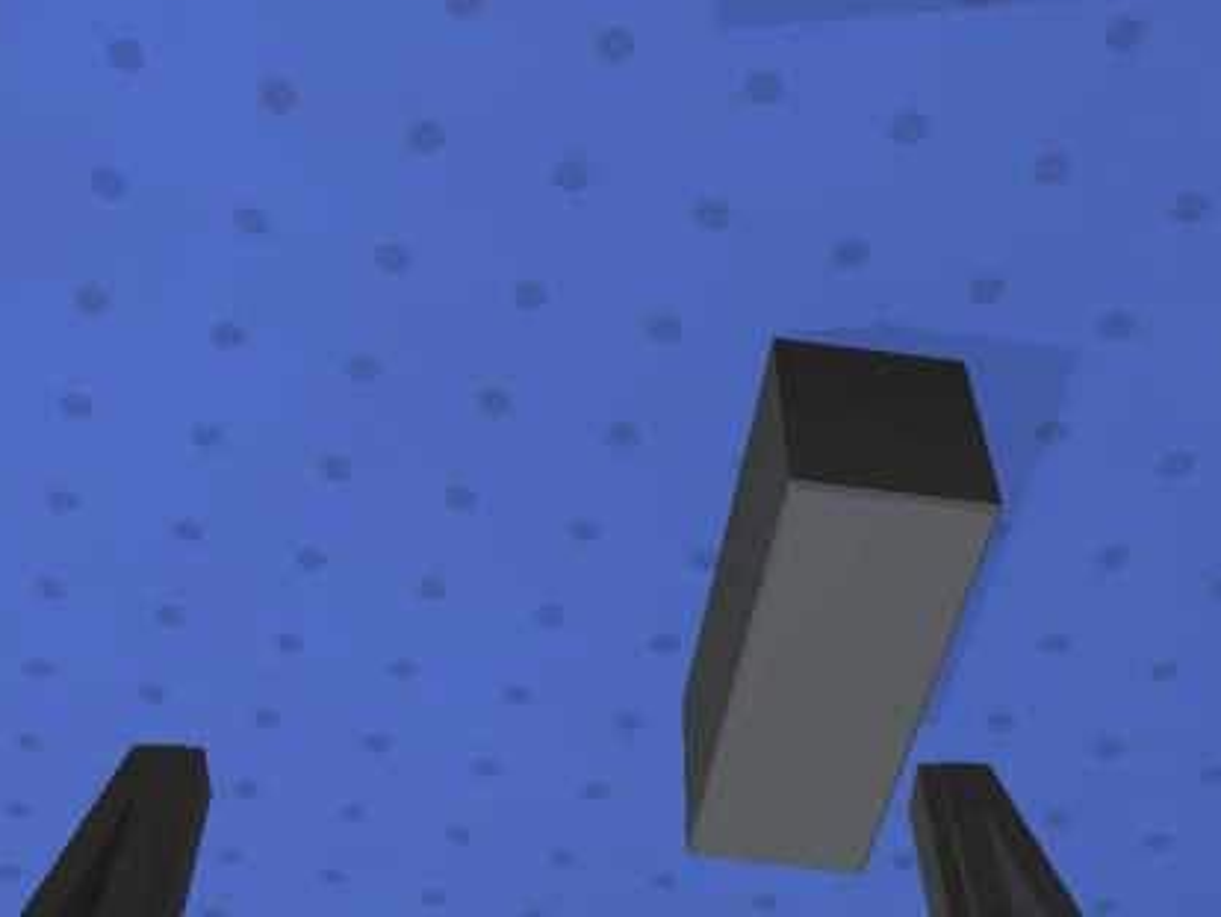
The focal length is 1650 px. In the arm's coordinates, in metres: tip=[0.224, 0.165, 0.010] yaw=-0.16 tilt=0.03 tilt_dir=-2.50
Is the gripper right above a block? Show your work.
Block: pixel (833, 602)
Where the gripper would land: (590, 111)
Error right in the picture ≈ 0.030 m
Error up in the picture ≈ -0.049 m
Picture right, in the arm's axes = (cos(yaw), sin(yaw)) = (cos(-0.16), sin(-0.16)) = (0.987, -0.159)
Picture up, in the arm's axes = (-sin(yaw), cos(yaw)) = (0.159, 0.987)
Move = error right · picture right + error up · picture up = 0.030 · (0.987, -0.159) + (-0.049) · (0.159, 0.987) = (0.022, -0.053) m
New position = tip + move = (0.224, 0.165) + (0.022, -0.053) = (0.246, 0.112) m
Distance to move = √(0.022² + (-0.053)²) = 0.057 m
Lined up (within 0.02 m)? 0.057 ≥ 0.02, so no
